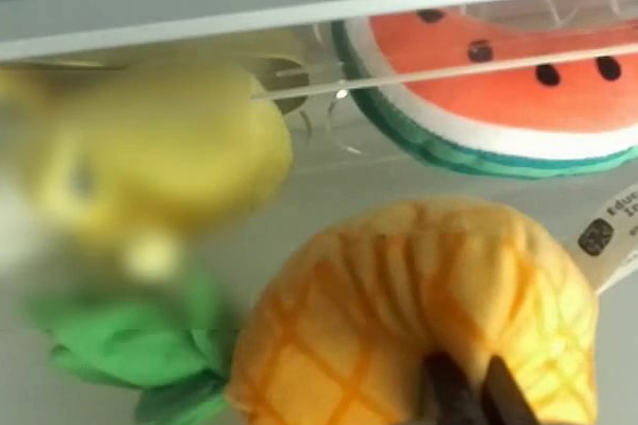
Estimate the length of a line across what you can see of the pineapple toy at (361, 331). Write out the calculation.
Real size ≈ 12.2 cm
Edges: (132, 363), (595, 299)
Size in pixels = √((595 − 132)² + (363 − 299)²) = 467 px
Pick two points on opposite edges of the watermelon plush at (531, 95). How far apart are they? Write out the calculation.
Real size ≈ 4.5 cm
Edges: (531, 32), (531, 177)
Size in pixels = 177 − 32 = 145 px
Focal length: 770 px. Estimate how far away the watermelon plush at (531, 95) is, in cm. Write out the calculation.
Depth = focal length × real size / size in pixels = 770 × 4.5 / 145 = 23.9 cm
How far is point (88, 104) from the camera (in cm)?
23.3
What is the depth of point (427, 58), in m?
0.240
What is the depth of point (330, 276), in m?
0.171
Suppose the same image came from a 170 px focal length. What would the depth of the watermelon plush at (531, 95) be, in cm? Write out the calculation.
Depth = focal length × real size / size in pixels = 170 × 4.5 / 145 = 5.3 cm
